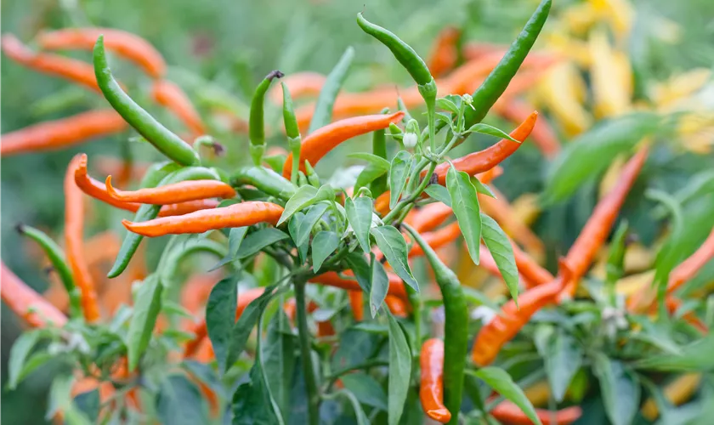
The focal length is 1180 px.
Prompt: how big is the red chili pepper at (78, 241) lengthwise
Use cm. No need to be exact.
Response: I'd put the red chili pepper at (78, 241) at 7 cm.

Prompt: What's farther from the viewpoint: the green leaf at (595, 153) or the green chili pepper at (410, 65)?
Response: The green leaf is further.

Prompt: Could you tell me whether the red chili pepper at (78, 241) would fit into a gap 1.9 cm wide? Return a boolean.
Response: True

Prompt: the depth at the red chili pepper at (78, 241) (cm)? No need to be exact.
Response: Depth: 52 cm.

